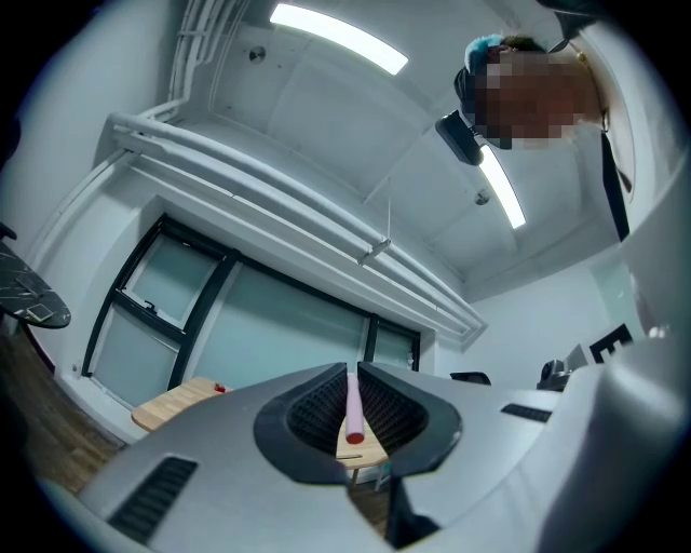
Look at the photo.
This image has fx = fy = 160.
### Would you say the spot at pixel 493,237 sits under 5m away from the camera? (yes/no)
yes

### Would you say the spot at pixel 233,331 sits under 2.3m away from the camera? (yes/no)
yes

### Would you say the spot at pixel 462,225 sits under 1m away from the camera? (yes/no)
no

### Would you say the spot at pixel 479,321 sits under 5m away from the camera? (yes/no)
yes

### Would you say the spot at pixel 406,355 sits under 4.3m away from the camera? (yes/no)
yes

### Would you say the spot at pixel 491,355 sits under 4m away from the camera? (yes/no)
yes

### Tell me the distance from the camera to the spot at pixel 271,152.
1.51m

